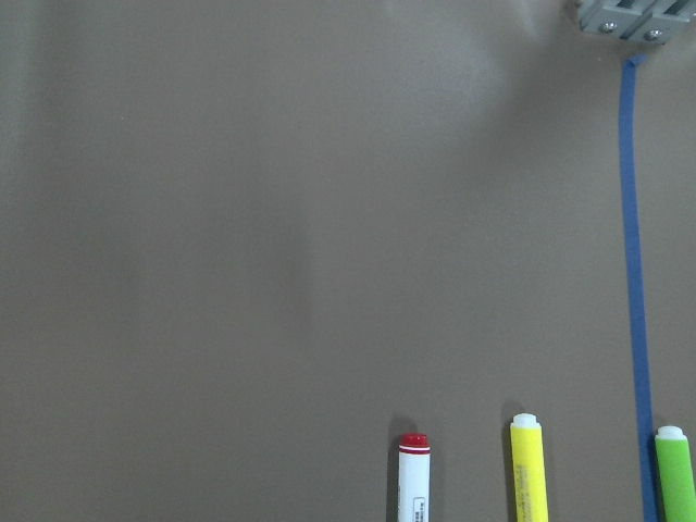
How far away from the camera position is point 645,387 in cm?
29.1

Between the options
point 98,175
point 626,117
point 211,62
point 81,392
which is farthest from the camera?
point 626,117

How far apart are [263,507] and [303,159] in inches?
7.30

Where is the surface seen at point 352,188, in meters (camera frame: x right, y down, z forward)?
(0.003, -0.043, 0.289)

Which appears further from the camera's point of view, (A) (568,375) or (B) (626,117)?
(B) (626,117)

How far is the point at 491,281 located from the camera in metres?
0.29

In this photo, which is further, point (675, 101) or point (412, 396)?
point (675, 101)

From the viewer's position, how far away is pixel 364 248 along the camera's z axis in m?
0.28

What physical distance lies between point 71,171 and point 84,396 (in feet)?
0.39

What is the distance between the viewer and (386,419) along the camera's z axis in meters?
0.27

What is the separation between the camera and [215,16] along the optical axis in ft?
0.97

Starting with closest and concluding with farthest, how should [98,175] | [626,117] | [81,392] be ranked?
[81,392] → [98,175] → [626,117]

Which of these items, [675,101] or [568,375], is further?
[675,101]

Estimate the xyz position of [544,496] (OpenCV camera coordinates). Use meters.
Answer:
(0.101, 0.120, 0.260)

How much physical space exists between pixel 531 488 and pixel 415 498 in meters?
0.06

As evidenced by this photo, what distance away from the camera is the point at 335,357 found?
27.0 centimetres

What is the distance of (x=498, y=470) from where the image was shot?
27.0cm

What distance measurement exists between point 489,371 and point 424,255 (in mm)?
74

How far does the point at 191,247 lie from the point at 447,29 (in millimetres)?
206

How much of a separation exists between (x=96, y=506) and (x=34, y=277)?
11.7 cm

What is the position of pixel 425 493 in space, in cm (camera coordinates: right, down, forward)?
(3.9, 11.4, 25.0)

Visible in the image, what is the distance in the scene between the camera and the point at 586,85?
1.060ft

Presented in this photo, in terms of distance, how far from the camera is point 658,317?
0.30 metres
